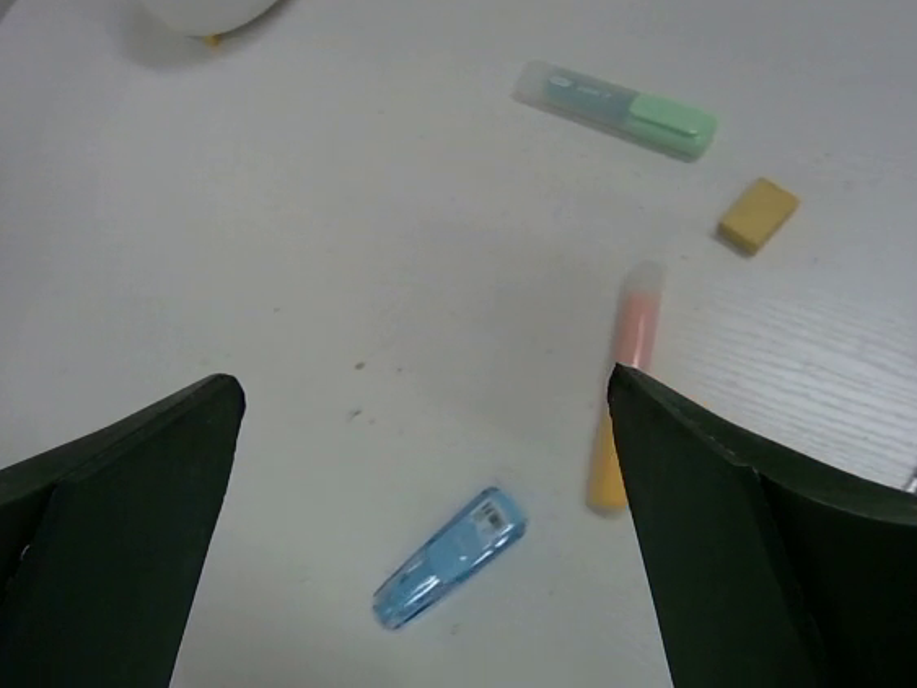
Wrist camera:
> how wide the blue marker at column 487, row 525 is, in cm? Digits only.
2.4
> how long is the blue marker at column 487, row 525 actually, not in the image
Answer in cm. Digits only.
8.6
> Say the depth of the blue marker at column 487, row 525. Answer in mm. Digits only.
300
